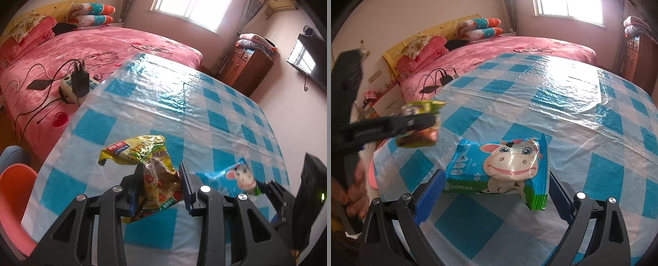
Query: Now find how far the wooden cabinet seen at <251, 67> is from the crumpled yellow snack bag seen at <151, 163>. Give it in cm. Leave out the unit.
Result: 167.1
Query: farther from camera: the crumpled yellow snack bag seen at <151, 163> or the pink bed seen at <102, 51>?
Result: pink bed
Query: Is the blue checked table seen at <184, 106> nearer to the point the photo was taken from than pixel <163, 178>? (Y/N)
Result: N
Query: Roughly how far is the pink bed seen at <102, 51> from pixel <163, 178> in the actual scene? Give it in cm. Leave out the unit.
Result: 78.5
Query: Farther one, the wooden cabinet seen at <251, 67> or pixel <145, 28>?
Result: pixel <145, 28>
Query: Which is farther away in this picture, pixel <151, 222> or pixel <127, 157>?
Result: pixel <151, 222>
